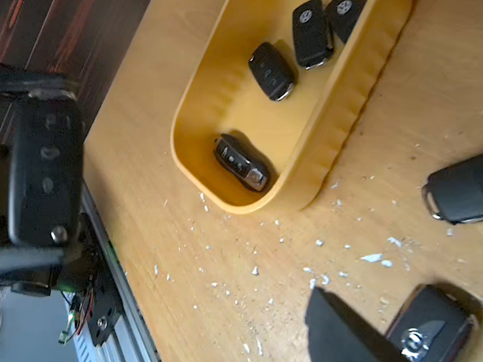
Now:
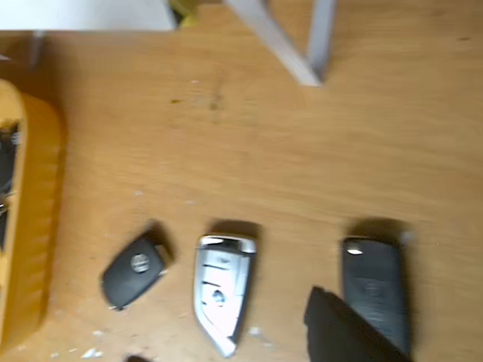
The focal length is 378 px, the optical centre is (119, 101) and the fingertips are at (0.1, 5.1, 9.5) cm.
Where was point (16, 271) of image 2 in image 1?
[315, 136]
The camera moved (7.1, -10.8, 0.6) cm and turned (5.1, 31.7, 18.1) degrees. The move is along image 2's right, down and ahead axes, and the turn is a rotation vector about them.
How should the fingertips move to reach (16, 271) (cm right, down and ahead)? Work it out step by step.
In image 1: (315, 136)
Lens distortion: small
With the camera's turn undone = (315, 136) rotated by (-5.1, -31.7, -18.1) degrees = (100, 140)
Parallax in y = 140 - 271 = -131 px
Pixels from centre = 140 - 101 = 39 px
Depth = (focal length * move down - pixels from centre * move ahead) / parallax = (378 * (-10.8) - 39 * 0.6) / (-131) = (-4082.4 - 23.4) / (-131) = -4105.8 / (-131) = 31.3 cm
Right of the camera ~ -8.5 cm
Down from the camera ~ 13.2 cm
Offset = (right, down, depth) - fingertips = (-8.5, 13.2, 31.3) - (0.1, 5.1, 9.5) = (-8.6, 8.1, 21.8) cm
Between the fingers? no
